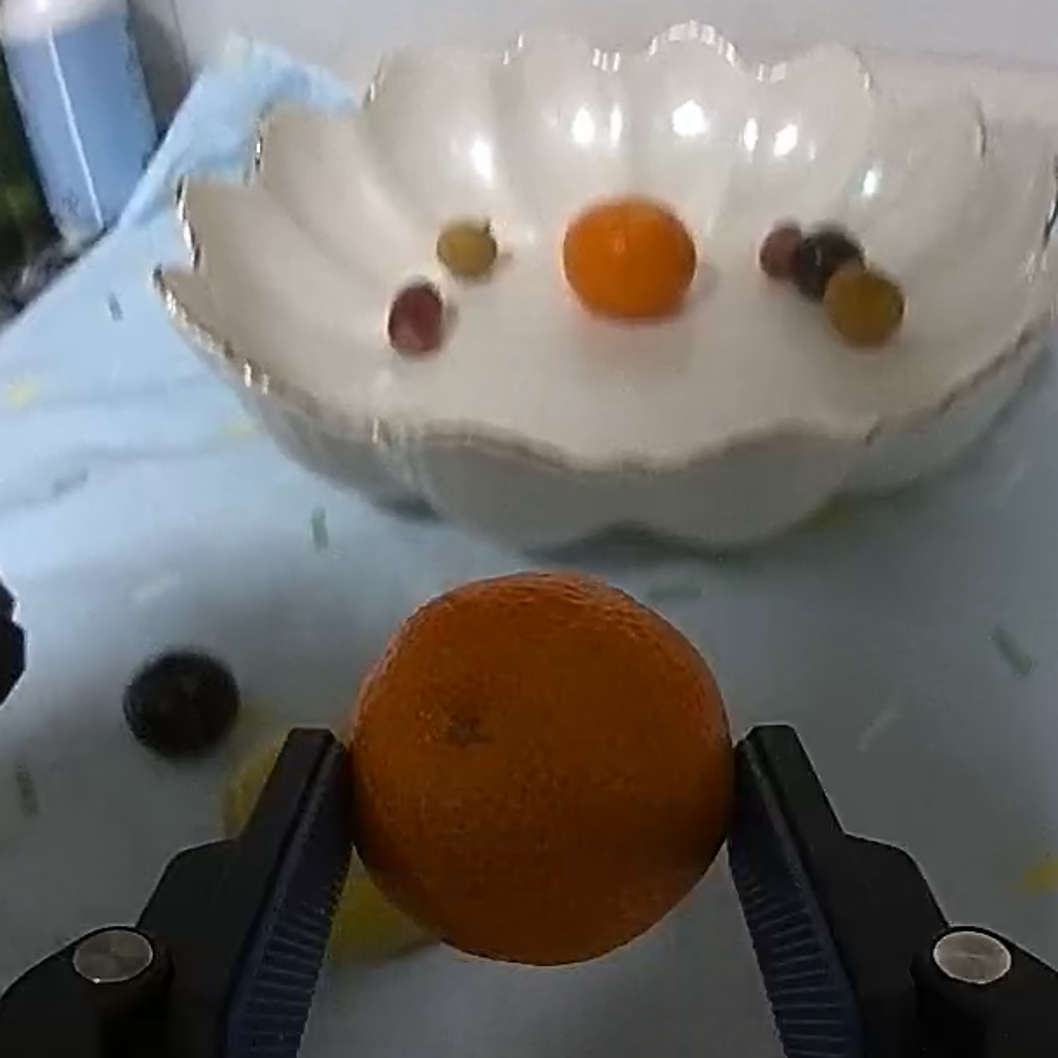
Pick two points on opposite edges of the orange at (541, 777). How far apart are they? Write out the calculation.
Physical size ~ 4.4 cm
Edge pixels: (518, 574), (563, 965)
Apparent size = sqrt((563 - 518)**2 + (965 - 574)**2) = 394 px
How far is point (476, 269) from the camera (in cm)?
38.8
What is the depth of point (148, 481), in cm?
31.9
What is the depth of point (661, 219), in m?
0.349
